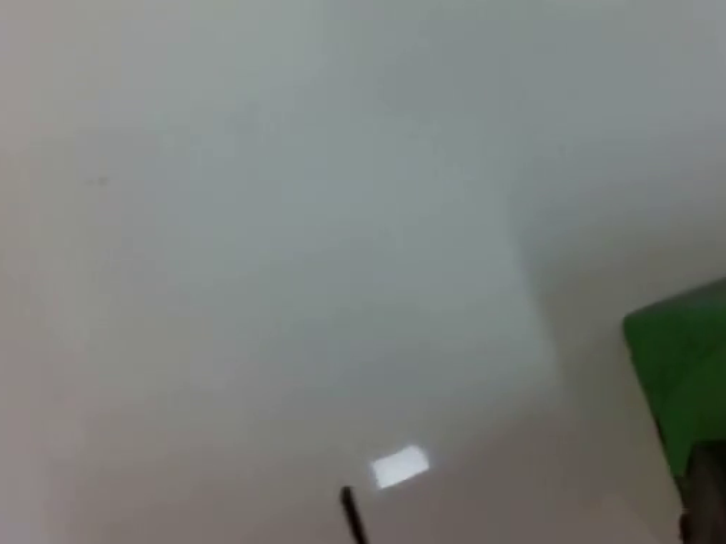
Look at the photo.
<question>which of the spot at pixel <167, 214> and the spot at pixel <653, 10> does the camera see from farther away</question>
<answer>The spot at pixel <653, 10></answer>
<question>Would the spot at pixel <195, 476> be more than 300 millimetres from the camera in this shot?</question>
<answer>No</answer>
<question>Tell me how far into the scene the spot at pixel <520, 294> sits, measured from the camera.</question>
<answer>146 millimetres</answer>
